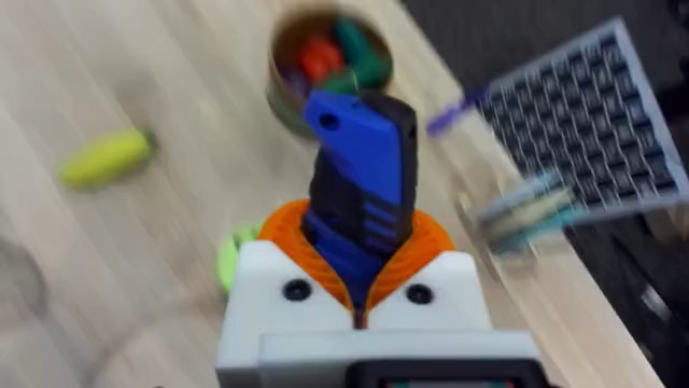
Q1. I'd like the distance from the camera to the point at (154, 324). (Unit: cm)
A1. 38.7 cm

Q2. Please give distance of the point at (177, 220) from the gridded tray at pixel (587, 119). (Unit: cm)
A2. 141.3 cm

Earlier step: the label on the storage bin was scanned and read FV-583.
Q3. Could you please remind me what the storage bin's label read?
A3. FV-583

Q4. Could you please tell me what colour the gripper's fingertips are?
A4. Orange

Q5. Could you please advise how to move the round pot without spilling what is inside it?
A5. Keep it upright and move slowly

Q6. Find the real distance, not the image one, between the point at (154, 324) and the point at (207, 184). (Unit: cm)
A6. 15.1 cm

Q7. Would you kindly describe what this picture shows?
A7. A white gripper with orange fingertips holds a blue and black object above a light wooden table, with a round pot of colourful items, a yellow-green object and a gridded tray nearby, all somewhat blurred.

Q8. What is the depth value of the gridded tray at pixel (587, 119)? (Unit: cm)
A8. 136.7 cm

